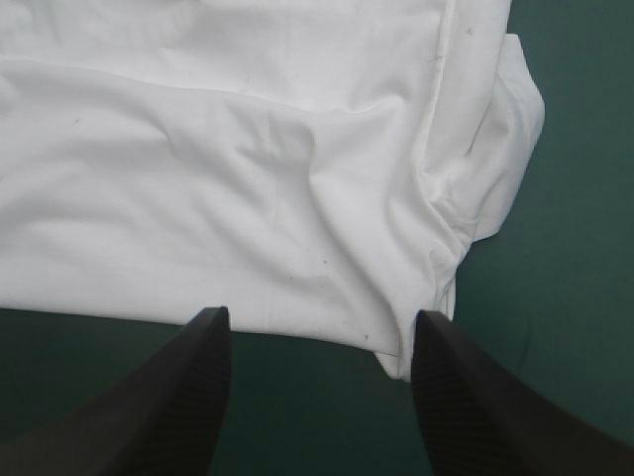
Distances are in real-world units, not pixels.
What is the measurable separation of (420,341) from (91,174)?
0.346 meters

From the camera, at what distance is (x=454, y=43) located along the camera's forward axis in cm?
32.5

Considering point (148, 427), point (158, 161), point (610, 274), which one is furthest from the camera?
point (158, 161)

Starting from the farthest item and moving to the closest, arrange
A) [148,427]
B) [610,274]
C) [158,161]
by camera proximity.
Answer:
[158,161], [610,274], [148,427]

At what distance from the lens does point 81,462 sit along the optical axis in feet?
0.197

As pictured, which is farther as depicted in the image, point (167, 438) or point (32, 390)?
point (32, 390)

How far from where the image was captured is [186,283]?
357 mm

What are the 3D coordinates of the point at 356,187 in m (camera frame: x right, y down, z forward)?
(0.027, -0.018, 0.330)

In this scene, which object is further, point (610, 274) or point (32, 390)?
point (32, 390)

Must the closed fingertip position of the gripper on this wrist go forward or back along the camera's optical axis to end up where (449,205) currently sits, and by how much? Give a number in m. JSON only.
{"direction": "forward", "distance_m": 0.191}

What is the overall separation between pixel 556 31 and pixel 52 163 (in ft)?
1.239

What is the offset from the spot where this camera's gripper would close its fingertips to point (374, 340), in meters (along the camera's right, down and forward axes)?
(0.037, 0.049, 0.194)

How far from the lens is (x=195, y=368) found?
9.3cm

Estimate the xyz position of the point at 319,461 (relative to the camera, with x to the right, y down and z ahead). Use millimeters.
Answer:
(2, 159, 319)

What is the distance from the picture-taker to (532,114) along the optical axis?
0.307 meters

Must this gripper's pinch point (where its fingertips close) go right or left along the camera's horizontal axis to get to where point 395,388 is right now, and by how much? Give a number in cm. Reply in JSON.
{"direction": "right", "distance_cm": 4.9}

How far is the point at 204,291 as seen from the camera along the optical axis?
35.3cm

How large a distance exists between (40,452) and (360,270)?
0.270 meters

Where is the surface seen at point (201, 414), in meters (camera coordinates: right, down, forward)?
(-0.023, 0.039, 0.098)

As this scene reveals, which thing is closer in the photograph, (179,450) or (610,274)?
(179,450)

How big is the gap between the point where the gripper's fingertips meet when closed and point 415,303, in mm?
201

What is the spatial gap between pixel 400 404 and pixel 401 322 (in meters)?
0.050

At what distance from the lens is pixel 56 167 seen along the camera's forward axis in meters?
0.395

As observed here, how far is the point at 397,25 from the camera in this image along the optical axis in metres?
0.337

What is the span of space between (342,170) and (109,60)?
21.5 cm

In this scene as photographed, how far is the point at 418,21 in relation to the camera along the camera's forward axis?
1.094ft

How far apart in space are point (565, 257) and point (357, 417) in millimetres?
162
